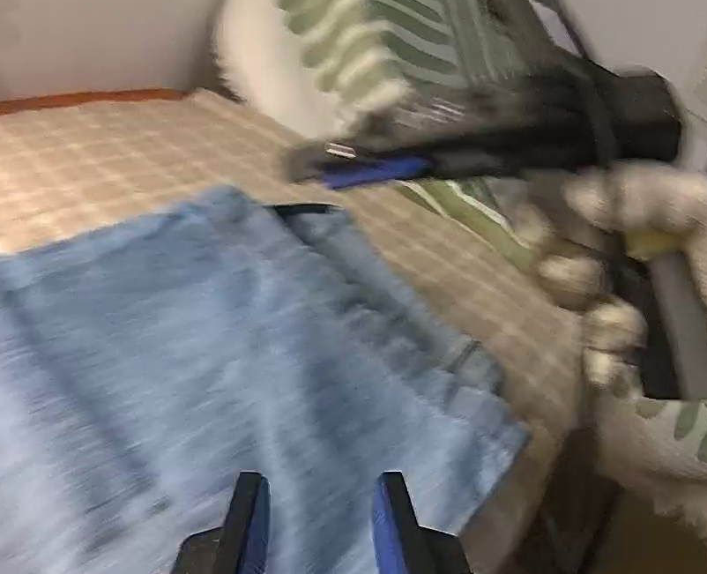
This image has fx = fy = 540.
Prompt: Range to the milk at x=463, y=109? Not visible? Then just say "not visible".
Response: not visible

Prompt: What is the direct line distance between the point at x=18, y=526 and the point at x=232, y=170?
Response: approx. 41.4 cm

Prompt: Let me know whether the striped pillow at x=368, y=1 is farther from the camera than 100 cm. Write 1 for yes and 0 for no. Not visible? Then just say "not visible".
Response: 0

